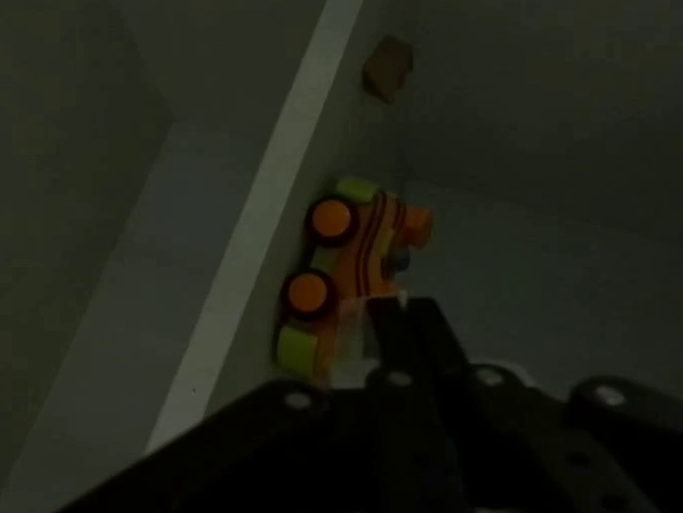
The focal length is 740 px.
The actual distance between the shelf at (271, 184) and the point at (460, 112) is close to 34 centimetres.
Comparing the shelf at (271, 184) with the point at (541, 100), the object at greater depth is the point at (541, 100).
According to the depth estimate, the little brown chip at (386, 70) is 45 centimetres from the camera.
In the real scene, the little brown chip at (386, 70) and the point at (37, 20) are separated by 30 centimetres, point to point.
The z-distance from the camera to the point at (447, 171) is 76 centimetres.
